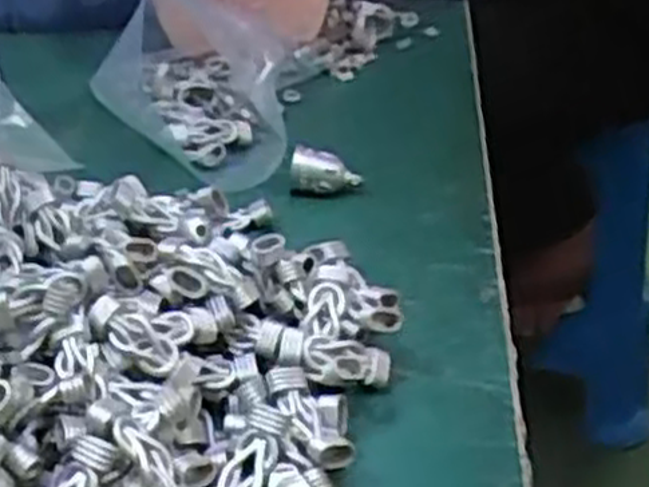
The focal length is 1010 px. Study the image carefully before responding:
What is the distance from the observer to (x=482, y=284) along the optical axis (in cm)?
46.7

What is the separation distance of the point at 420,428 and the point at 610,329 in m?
1.00

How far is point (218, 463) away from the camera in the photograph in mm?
346

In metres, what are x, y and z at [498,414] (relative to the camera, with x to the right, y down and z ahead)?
(0.067, 0.066, 0.399)

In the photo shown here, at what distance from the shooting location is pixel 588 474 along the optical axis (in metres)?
1.40

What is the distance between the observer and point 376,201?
0.53 meters

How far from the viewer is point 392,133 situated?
0.59m

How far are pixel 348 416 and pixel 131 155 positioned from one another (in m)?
0.26

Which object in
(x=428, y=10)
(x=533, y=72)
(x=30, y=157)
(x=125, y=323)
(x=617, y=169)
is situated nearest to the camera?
(x=125, y=323)

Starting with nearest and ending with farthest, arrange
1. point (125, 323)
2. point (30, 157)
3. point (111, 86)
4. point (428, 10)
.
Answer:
1. point (125, 323)
2. point (30, 157)
3. point (111, 86)
4. point (428, 10)

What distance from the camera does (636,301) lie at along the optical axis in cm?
133.9

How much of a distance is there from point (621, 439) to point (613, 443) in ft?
0.04

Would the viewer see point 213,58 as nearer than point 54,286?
No

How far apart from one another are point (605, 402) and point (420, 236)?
964 mm

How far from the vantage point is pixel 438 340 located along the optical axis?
1.428ft

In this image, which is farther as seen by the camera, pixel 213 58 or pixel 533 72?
pixel 533 72

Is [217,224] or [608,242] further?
[608,242]

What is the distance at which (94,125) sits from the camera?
2.001 ft

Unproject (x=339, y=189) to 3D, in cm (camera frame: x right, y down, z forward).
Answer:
(0.7, -2.8, 53.5)

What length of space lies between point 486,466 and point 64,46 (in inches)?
19.94

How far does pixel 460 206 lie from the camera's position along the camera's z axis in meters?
0.53

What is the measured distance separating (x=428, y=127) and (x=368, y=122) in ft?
0.12

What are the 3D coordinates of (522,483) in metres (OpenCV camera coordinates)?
(0.070, 0.085, 0.370)
